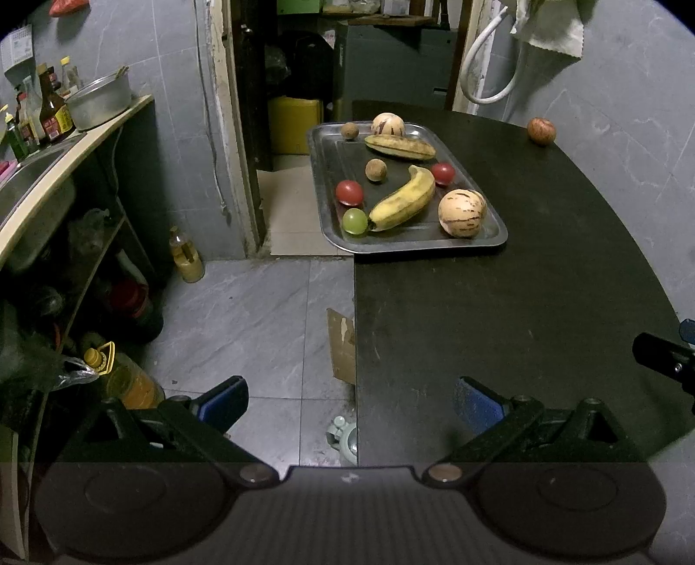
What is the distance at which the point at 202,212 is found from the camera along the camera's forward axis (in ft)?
3.623

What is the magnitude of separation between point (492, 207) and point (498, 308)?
0.140 meters

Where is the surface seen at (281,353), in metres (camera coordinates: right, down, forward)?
(-0.234, 0.187, 1.069)

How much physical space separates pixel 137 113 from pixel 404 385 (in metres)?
1.108

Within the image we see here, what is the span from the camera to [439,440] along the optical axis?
20.8cm

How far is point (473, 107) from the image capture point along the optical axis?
81.1 cm

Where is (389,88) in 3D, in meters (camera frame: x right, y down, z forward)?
(0.157, -0.854, 1.107)

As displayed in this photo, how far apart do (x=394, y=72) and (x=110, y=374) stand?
4.739 feet

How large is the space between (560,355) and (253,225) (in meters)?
1.176

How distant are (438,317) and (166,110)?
3.344 ft

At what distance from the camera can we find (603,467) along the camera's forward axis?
0.047 m

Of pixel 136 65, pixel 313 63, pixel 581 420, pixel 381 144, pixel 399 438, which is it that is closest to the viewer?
pixel 581 420

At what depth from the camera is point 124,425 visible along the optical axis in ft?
0.226

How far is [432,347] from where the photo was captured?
256 mm

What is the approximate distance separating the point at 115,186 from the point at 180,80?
418mm

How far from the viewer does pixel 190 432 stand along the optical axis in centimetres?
7.2

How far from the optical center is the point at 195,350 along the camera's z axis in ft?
3.470

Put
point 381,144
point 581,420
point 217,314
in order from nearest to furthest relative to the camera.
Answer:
point 581,420 < point 381,144 < point 217,314

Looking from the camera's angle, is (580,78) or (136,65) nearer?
(580,78)

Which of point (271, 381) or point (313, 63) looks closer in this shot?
point (271, 381)

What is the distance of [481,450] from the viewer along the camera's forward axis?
0.219 feet

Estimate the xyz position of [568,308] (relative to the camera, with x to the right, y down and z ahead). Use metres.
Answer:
(0.233, 0.010, 0.289)

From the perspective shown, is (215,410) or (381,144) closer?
(215,410)
